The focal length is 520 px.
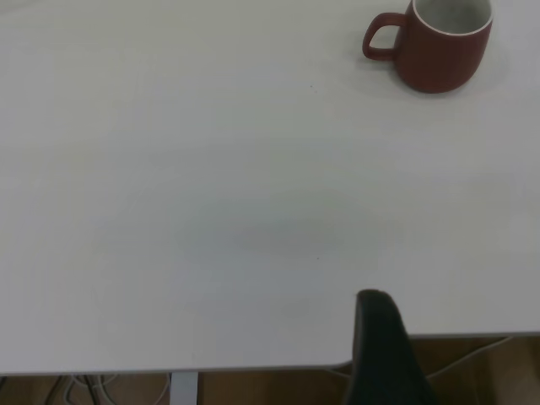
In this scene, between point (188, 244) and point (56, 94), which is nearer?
point (188, 244)

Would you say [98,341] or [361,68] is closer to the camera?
[98,341]

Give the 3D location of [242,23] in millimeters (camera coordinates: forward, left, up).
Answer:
(577, 37, 206)

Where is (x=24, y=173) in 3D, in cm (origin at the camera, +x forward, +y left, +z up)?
(50.1, 24.2, 3.4)

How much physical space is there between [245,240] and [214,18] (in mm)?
270

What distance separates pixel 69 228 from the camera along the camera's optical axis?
1.562ft

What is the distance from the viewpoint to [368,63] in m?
0.549

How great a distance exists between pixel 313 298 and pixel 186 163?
180mm

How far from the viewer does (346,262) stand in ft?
1.496

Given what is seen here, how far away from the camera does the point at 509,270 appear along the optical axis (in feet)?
1.475

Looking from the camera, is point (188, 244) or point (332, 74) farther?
point (332, 74)

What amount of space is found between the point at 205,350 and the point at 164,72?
295 millimetres

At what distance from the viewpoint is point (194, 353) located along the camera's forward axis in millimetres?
426

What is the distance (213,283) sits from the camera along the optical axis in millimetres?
450

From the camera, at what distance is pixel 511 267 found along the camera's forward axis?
451 millimetres

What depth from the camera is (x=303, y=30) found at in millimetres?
571

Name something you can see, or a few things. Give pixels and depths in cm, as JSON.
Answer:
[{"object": "red cup", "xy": [439, 46], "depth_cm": 47.7}]

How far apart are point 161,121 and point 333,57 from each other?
0.194m
